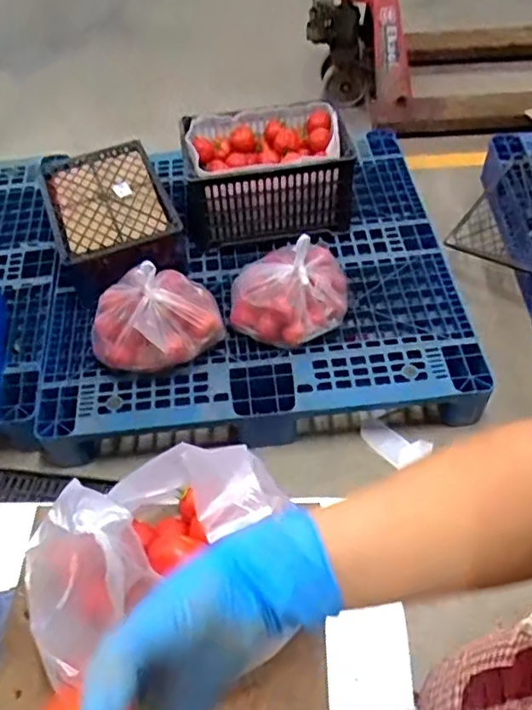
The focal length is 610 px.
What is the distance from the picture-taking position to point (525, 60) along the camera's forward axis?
7.941 feet

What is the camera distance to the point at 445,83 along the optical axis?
7.429ft

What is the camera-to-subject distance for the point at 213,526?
53.6 centimetres

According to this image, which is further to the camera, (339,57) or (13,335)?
(339,57)

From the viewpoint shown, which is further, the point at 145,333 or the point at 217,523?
the point at 145,333

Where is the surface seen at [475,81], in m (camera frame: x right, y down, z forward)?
(0.801, -1.048, 2.364)

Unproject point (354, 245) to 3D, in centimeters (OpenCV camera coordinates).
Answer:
(25.6, -31.7, 178.0)

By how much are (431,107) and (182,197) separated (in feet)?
3.166

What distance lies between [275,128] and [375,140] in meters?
0.417

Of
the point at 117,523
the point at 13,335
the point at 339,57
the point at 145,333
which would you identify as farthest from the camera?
the point at 339,57

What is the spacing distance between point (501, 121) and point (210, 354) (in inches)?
54.38

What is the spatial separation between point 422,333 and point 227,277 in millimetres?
567

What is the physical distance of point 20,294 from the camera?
5.705 ft

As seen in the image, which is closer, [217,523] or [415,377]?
[217,523]

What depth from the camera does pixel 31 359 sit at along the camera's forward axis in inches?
62.53

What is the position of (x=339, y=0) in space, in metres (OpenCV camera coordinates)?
(0.259, -1.258, 2.180)

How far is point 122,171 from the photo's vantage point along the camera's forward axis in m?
1.779

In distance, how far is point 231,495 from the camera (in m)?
0.538

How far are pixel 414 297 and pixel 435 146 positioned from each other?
2.874ft

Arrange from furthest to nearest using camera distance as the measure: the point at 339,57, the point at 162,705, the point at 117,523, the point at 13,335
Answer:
the point at 339,57 → the point at 13,335 → the point at 117,523 → the point at 162,705

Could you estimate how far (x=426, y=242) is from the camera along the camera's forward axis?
68.58 inches

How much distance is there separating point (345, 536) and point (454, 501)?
0.204 feet

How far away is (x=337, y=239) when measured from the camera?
5.880ft
